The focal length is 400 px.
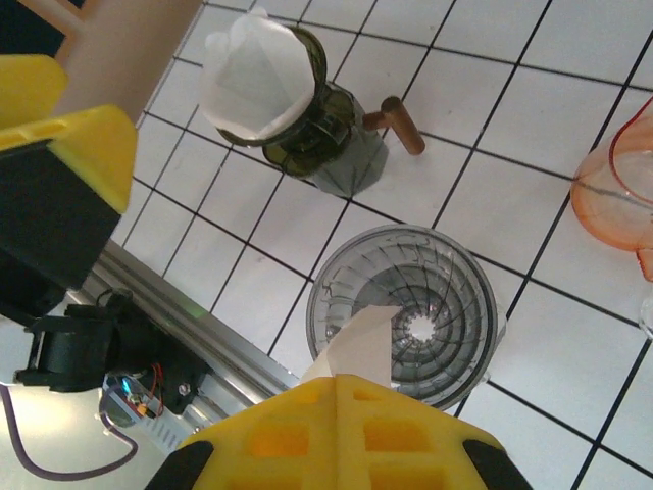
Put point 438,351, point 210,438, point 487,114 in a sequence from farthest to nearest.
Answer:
1. point 487,114
2. point 438,351
3. point 210,438

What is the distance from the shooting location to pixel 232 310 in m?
0.49

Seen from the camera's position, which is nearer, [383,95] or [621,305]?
[621,305]

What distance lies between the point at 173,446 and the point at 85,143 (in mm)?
449

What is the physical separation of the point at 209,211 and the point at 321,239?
0.570ft

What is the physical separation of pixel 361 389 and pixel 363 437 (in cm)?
1.7

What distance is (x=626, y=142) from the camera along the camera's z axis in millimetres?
352

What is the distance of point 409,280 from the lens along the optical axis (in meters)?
0.26

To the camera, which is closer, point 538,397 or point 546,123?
point 538,397

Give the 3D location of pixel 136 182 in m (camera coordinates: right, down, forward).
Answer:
(-0.291, -0.103, 0.614)

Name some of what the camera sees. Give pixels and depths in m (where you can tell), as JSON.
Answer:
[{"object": "clear ribbed dripper", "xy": [430, 307]}, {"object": "folded white coffee filter", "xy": [363, 342]}, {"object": "wooden handle", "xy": [392, 124], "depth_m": 0.370}]

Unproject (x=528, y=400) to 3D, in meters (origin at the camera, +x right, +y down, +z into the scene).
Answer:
(0.174, 0.130, 0.344)

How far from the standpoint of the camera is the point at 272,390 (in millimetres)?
437

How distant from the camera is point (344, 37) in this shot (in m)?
0.51

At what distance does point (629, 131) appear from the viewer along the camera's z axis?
35.4 cm

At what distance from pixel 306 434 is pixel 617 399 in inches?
14.03

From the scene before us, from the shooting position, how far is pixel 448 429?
2.57 inches

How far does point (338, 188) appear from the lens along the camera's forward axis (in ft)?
1.43
